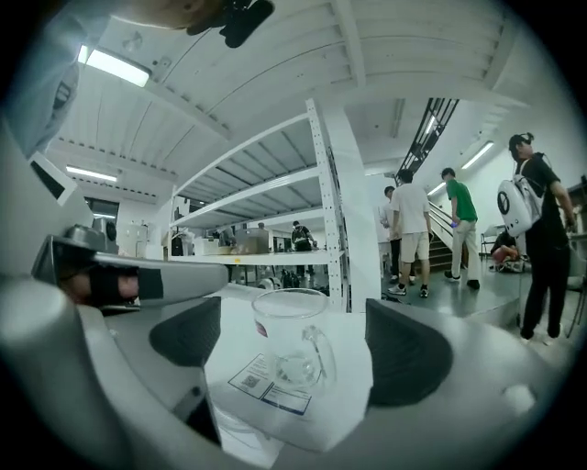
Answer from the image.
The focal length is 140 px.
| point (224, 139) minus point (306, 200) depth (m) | 0.601 |
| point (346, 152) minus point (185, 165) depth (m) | -1.372 |
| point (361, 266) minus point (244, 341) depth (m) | 0.688 |
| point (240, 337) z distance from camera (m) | 0.209 |
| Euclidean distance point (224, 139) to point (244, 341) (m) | 2.331 |
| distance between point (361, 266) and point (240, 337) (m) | 0.895 |
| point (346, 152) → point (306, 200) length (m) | 0.511 |
